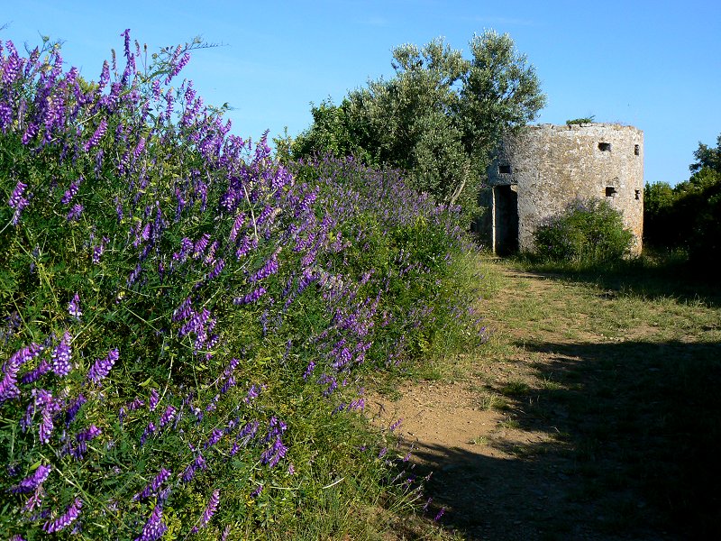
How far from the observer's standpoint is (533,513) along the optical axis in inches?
191

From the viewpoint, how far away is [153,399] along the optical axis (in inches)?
121

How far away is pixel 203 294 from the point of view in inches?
142

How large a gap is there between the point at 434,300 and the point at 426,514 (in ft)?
13.7

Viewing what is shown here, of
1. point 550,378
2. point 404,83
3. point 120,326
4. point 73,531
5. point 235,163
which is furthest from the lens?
point 404,83

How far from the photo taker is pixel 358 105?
18047mm

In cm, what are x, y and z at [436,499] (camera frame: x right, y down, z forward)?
(60, 180, 494)

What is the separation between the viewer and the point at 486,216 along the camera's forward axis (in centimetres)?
2022

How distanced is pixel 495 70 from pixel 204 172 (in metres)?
16.3

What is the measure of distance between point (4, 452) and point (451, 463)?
393cm

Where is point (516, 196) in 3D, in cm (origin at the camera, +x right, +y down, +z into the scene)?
(483, -230, 1934)

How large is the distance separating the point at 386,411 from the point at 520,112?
14.5m

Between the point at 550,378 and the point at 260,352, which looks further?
the point at 550,378

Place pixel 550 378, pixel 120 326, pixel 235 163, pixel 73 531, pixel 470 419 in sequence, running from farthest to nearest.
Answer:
1. pixel 550 378
2. pixel 470 419
3. pixel 235 163
4. pixel 120 326
5. pixel 73 531

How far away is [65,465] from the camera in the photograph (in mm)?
2539

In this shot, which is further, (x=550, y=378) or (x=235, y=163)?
(x=550, y=378)

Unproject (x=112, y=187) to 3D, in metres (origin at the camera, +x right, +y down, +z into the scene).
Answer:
(-1.40, -0.47, 3.52)

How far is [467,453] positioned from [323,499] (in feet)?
7.19

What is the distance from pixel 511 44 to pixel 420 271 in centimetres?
1274

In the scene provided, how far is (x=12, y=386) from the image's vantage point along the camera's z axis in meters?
2.43

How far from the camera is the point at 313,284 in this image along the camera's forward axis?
16.1ft

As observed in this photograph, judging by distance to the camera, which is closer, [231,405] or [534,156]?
[231,405]

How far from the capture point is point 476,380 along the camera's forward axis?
313 inches
